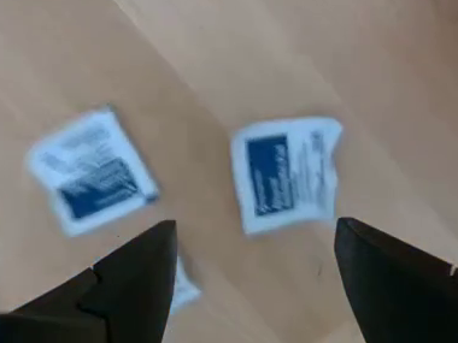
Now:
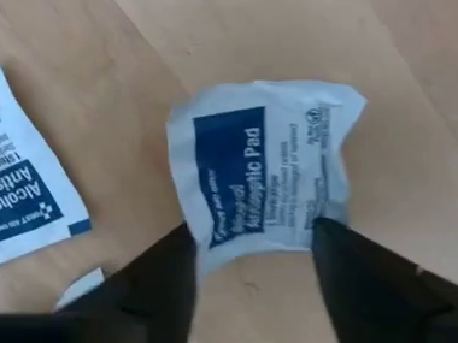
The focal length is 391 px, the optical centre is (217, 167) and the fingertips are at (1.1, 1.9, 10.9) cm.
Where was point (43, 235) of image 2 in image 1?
[129, 204]
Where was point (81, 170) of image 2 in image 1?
[152, 163]
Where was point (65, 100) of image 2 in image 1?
[143, 123]
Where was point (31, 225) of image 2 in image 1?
[122, 198]
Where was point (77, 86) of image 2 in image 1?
[151, 115]
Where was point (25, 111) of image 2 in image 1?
[124, 130]
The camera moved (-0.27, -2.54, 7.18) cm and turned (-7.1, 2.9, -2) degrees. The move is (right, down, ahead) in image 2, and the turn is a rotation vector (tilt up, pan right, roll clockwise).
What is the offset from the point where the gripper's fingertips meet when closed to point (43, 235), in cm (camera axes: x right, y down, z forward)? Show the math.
In image 1: (129, 204)
Lens distortion: small
Without the rotation = (129, 204) rotated by (7.1, -2.9, 2) degrees = (108, 152)
Disparity in y = 152 - 235 = -83 px
Pixels from centre = 152 - 167 = -15 px
Depth = (focal length * move down - pixels from centre * move ahead) / disparity = (391 * (-2.54) - (-15) * 7.18) / (-83) = (-993.14 - (-107.7)) / (-83) = -885.44 / (-83) = 10.7 cm
Right of the camera = (x - centre x) * depth / focal length = (43 - 217) * 10.7 / 391 = -4.8 cm
Down from the camera = (y - centre y) * depth / focal length = (235 - 167) * 10.7 / 391 = 1.9 cm
Offset = (right, down, depth) - fingertips = (-4.8, 1.9, 10.7) - (1.1, 1.9, 10.9) = (-5.9, 0.0, -0.2) cm
Is that point where the fingertips would close? no
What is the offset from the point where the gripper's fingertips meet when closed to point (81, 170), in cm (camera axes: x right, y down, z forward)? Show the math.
In image 1: (152, 163)
Lens distortion: small
Without the rotation = (152, 163) rotated by (7.1, -2.9, 2) degrees = (132, 111)
Disparity in y = 111 - 170 = -59 px
Pixels from centre = 111 - 167 = -56 px
Depth = (focal length * move down - pixels from centre * move ahead) / disparity = (391 * (-2.54) - (-56) * 7.18) / (-59) = (-993.14 - (-402.08)) / (-59) = -591.06 / (-59) = 10.0 cm
Right of the camera = (x - centre x) * depth / focal length = (81 - 217) * 10.0 / 391 = -3.5 cm
Down from the camera = (y - centre y) * depth / focal length = (170 - 167) * 10.0 / 391 = 0.1 cm
Offset = (right, down, depth) - fingertips = (-3.5, 0.1, 10.0) - (1.1, 1.9, 10.9) = (-4.6, -1.8, -0.9) cm
Is that point where the fingertips would close? no
